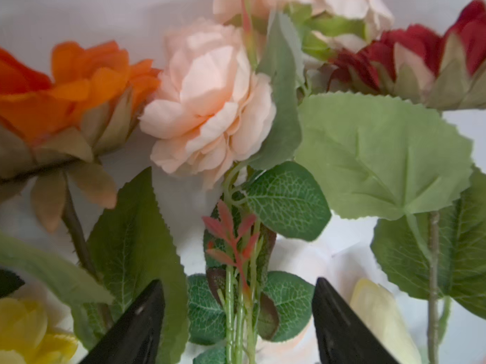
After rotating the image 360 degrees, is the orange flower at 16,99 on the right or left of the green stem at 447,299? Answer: left
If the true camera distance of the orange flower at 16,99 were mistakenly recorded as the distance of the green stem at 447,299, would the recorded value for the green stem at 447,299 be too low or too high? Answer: too low
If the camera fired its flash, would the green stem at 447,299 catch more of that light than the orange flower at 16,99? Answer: no
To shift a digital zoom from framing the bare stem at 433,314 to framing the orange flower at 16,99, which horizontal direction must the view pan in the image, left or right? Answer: left
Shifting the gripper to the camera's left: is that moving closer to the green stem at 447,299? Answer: no
